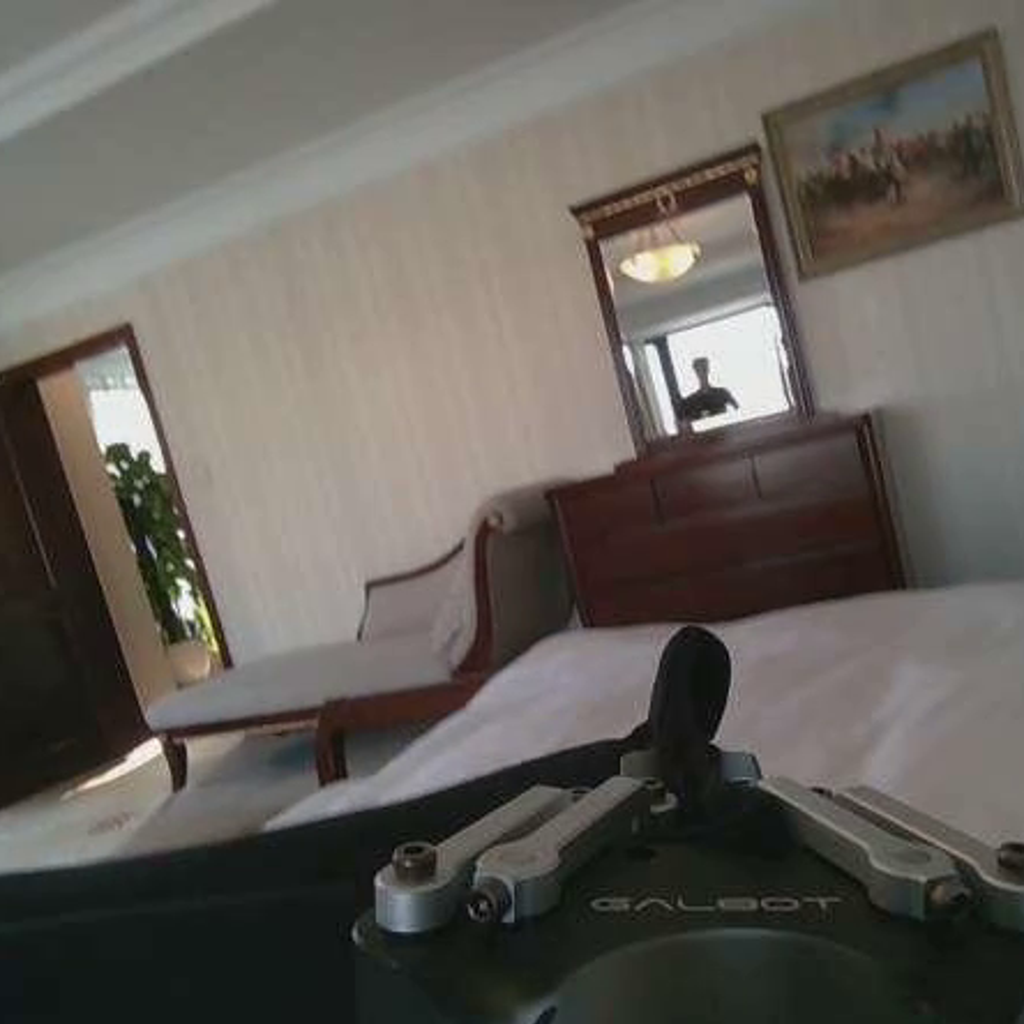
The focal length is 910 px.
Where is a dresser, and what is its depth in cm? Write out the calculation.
Location: (750, 524)
Endpoints: (567, 556), (889, 496)
Size in pixels = sqrt((889 - 567)^2 + (556 - 496)^2) = 328 px
Actual size ≈ 113.8 cm
Distance from the camera = focal length * actual size / size in pixels = 910 * 113.8 / 328 = 315.7 cm
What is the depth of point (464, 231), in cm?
367.4
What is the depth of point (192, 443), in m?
4.317
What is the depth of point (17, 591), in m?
4.409
